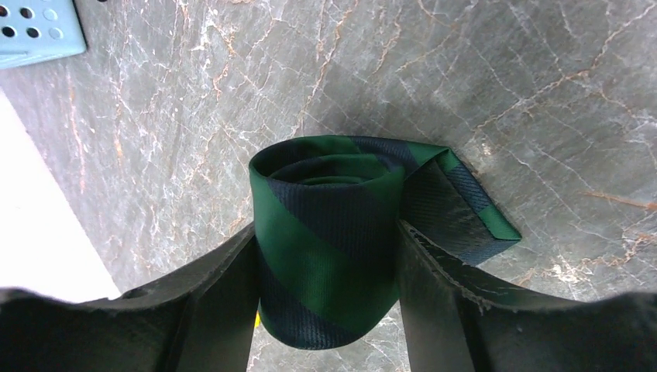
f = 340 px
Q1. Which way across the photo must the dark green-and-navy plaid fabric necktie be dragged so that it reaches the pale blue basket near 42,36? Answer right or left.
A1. Left

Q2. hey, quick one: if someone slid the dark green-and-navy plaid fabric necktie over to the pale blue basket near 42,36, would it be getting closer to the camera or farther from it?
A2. Farther

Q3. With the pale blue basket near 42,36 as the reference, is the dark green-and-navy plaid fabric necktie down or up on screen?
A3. Down

